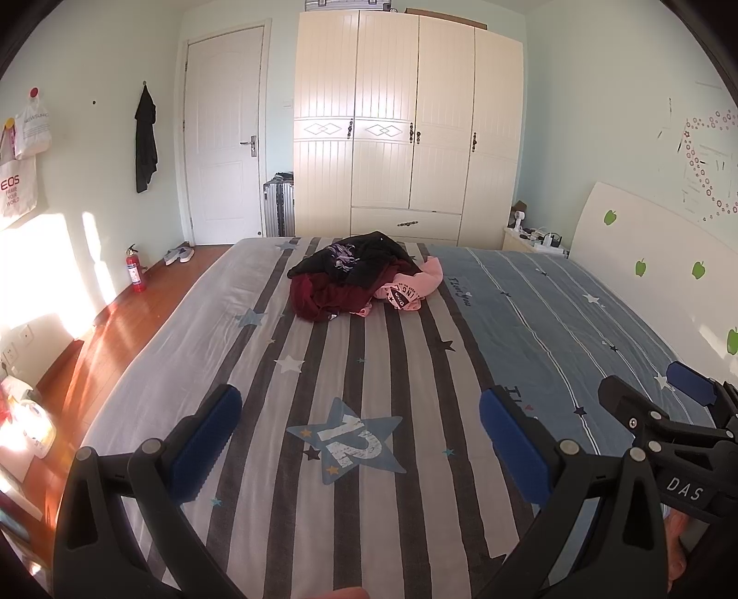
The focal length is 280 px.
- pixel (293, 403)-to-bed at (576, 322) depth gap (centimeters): 28.2
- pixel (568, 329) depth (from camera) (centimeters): 78.4
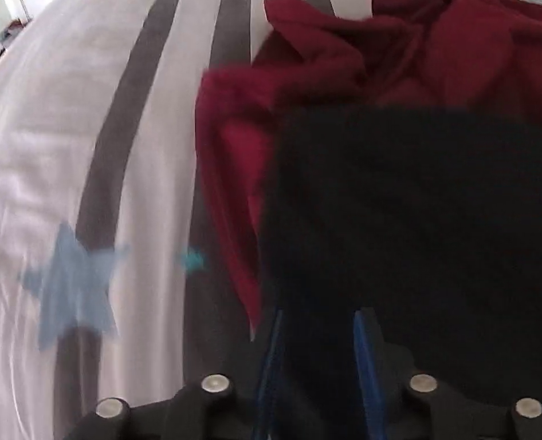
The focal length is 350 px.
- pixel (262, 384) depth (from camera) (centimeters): 8.0
